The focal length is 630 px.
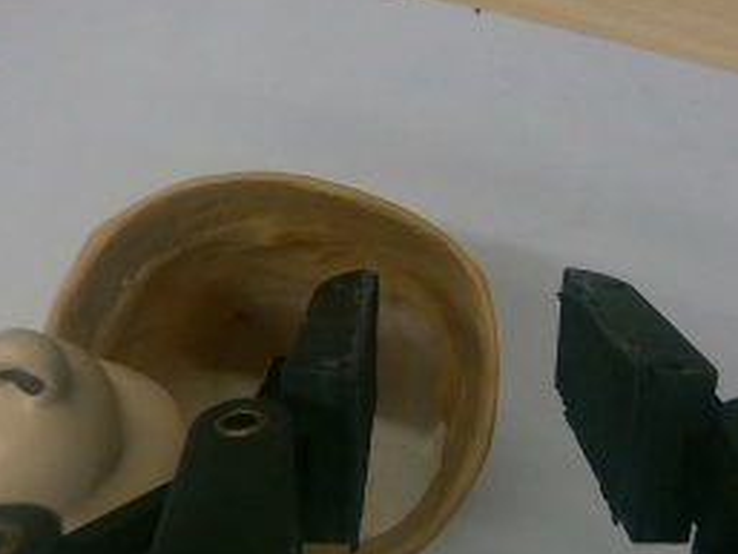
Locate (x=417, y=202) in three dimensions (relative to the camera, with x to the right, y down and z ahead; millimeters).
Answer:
(16, -23, 196)

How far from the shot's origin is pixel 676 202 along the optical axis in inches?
7.46

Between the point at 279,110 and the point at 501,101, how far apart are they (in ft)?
0.245

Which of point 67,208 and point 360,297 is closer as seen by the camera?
point 360,297

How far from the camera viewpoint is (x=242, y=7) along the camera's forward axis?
232 mm

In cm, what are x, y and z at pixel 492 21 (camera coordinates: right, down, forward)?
(4.4, -9.1, 22.1)

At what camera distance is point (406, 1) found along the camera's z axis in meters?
0.227

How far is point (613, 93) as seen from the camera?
0.676ft

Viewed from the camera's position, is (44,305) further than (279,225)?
Yes

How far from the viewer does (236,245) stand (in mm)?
119

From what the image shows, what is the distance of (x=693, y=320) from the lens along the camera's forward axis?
0.175m

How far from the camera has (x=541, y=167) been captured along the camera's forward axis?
198mm

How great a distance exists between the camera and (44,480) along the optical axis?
0.072 metres

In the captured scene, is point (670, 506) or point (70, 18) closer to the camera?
point (670, 506)

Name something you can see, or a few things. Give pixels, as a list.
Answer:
- cup wall (458, 297)

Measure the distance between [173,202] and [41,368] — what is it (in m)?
0.031

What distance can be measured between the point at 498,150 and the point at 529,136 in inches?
0.47
